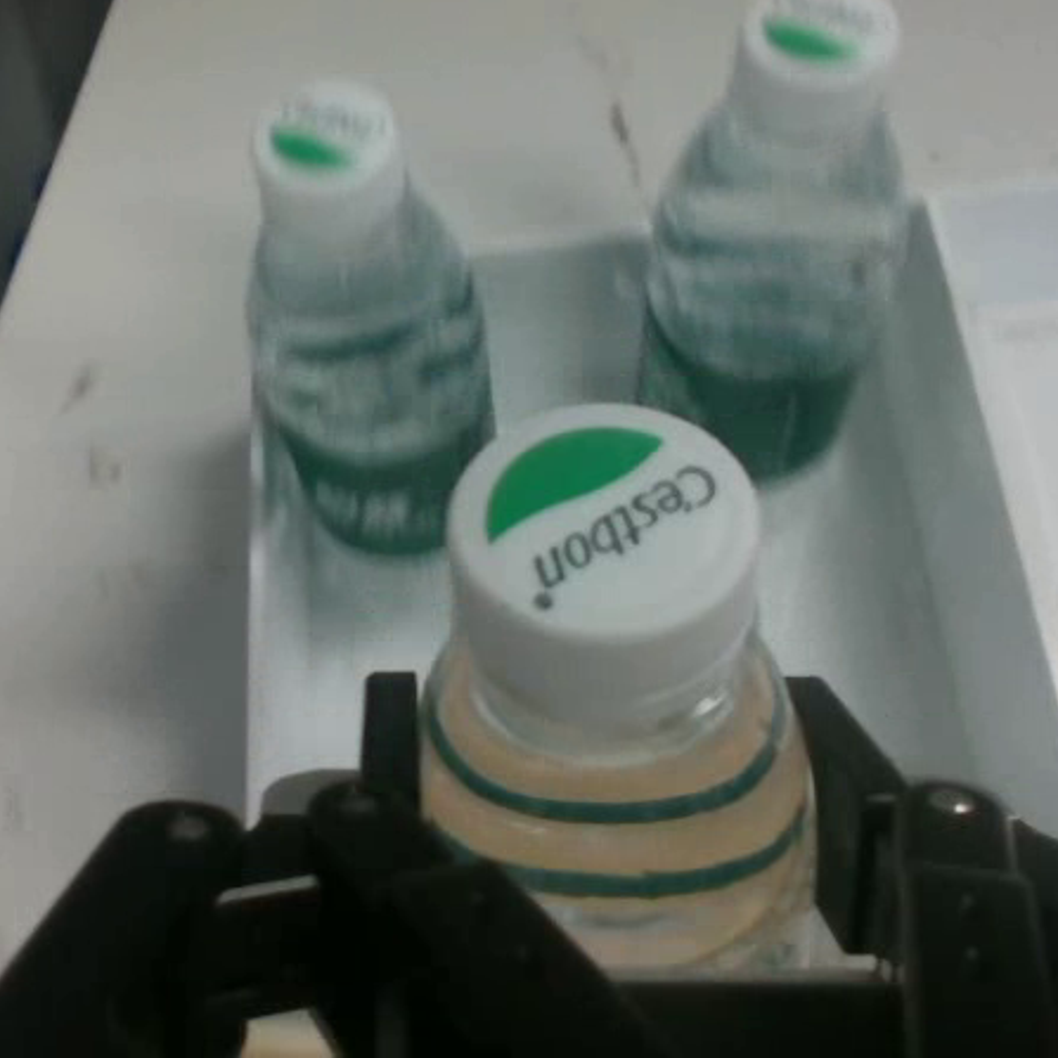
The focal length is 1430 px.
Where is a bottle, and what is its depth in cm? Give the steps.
Location: (784, 204)
Edge pixels: (673, 180), (899, 263)
Size in pixels = √((899 - 673)² + (263 - 180)²) = 241 px
Real size ≈ 5.8 cm
Distance from the camera = focal length × real size / size in pixels = 1430 × 5.8 / 241 = 34.4 cm
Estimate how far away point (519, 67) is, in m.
0.56
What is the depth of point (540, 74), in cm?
55.2
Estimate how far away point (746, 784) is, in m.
0.15
